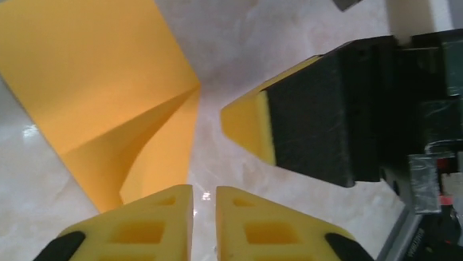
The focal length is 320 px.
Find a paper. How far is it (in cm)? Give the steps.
Position in the image: (83, 47)
Endpoints: (36, 121), (176, 42)
Size in pixels = √((176 − 36)² + (121 − 42)²) = 161 px
Real size ≈ 10.0 cm
Depth = focal length × real size ÷ size in pixels = 320 × 10.0 ÷ 161 = 19.9 cm
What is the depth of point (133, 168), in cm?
19.1
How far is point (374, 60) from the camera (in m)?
0.130
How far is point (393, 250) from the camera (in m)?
0.336
